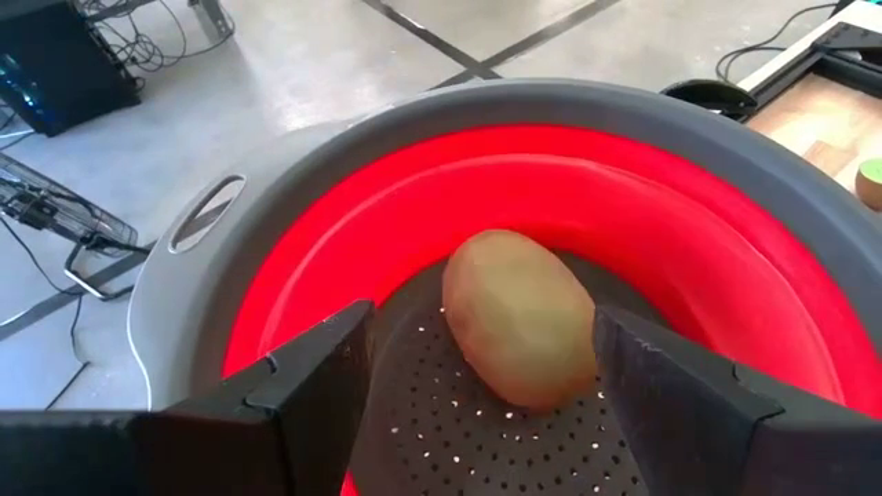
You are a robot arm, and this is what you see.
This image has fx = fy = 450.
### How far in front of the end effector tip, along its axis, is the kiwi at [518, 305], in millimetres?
40 millimetres.

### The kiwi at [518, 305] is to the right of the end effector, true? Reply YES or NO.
YES.

